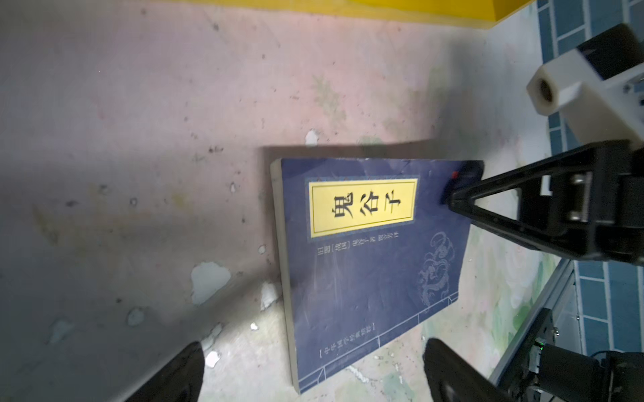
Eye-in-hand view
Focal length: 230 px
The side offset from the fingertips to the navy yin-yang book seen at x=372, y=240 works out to 0.04 meters to the right.
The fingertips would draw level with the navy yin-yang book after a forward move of 0.06 meters.
